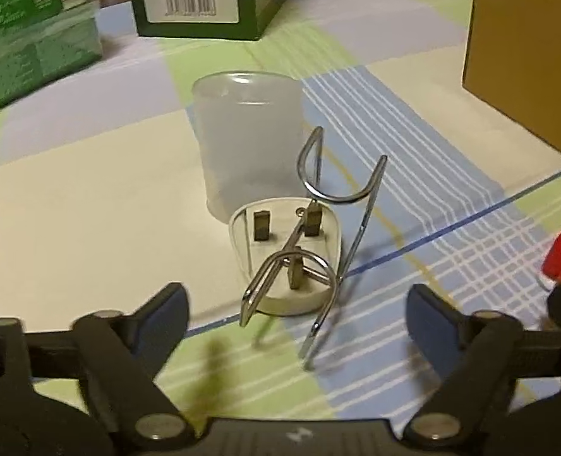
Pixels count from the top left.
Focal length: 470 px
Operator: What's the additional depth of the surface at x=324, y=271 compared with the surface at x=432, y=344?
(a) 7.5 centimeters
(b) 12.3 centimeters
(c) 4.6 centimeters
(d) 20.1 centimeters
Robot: (a)
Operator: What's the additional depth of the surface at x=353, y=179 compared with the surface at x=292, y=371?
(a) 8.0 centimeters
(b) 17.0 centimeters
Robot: (a)
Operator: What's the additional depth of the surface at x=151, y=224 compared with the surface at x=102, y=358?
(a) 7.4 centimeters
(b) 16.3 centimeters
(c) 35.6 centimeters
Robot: (b)
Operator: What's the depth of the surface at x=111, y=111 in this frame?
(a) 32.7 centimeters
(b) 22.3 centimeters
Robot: (a)
